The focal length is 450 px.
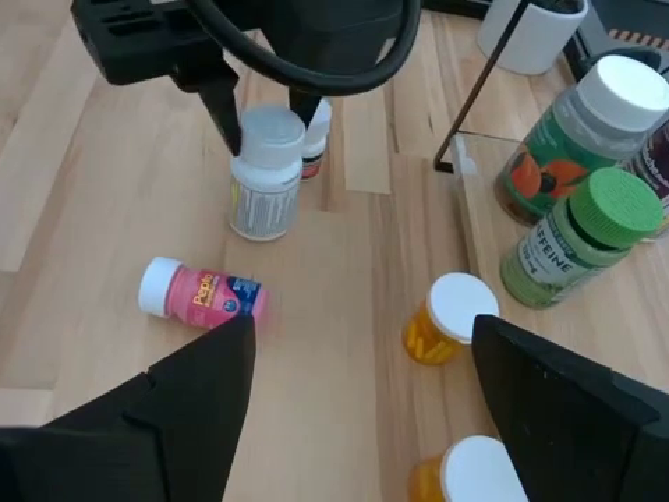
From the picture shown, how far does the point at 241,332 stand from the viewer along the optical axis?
0.093m

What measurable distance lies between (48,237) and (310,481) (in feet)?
0.807

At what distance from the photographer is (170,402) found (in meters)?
0.063

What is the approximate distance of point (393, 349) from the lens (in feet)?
1.066

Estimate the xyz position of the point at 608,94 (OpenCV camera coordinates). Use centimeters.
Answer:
(16.0, -9.2, 26.5)

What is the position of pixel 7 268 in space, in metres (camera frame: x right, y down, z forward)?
(-0.222, 0.012, 0.301)

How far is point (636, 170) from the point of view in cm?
33.8

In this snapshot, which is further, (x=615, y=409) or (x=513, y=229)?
(x=513, y=229)

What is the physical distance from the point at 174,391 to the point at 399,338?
277 mm

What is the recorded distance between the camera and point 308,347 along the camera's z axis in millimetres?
313

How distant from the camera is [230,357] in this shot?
0.275 feet

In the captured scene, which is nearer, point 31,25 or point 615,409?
point 615,409

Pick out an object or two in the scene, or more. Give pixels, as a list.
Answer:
- smaller white bottle [317,131]

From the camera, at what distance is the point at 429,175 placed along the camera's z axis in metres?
0.422

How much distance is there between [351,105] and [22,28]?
1.054ft

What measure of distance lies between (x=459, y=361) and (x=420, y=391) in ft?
0.129

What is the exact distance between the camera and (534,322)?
0.309 m

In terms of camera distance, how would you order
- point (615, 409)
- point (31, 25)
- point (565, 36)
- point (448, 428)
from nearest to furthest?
point (615, 409), point (448, 428), point (31, 25), point (565, 36)
